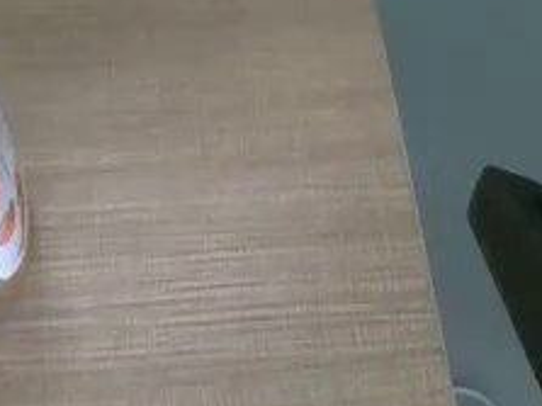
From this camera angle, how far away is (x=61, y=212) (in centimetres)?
32.4

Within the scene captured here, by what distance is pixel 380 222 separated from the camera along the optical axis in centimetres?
34.5

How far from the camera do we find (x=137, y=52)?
36.1 centimetres

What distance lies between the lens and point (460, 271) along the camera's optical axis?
1148 mm

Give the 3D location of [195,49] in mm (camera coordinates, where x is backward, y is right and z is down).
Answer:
(-365, -35, -69)

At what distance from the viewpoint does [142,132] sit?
0.344 meters

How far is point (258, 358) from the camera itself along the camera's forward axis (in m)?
0.314

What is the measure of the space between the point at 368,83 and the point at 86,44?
0.127 meters

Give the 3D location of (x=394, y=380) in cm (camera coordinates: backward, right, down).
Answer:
(-31.9, 4.5, 6.8)

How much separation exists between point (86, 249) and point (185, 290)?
0.044 metres

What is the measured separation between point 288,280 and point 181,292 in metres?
0.043

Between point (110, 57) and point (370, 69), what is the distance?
0.380ft

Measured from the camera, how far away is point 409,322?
0.329 metres

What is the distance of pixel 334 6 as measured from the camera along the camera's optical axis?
0.386 metres

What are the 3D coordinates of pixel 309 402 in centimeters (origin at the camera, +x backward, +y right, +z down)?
(-31.0, 1.4, 7.6)

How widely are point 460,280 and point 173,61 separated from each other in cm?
84.9

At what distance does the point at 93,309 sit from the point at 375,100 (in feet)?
0.506

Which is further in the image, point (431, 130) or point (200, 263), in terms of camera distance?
point (431, 130)

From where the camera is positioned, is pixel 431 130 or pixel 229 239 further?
pixel 431 130

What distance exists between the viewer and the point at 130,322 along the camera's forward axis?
1.019 ft
